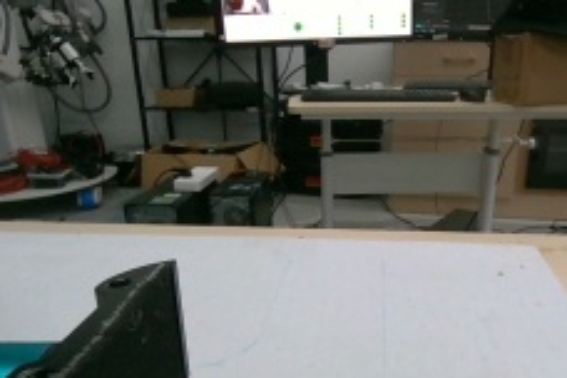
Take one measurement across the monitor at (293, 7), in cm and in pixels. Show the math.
Real size ≈ 61.9 cm
Endpoints: (215, 7), (411, 7)
Size in the image = 411 - 215 = 196 px
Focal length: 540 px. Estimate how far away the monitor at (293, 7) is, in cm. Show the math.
Distance = focal length · real size / size in the image = 540 · 61.9 / 196 = 170.5 cm
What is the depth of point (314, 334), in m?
0.329
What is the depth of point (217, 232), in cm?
50.8
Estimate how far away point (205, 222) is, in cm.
175.7
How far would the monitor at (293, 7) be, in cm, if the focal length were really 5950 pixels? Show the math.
Distance = focal length · real size / size in the image = 5950 · 61.9 / 196 = 1879.1 cm
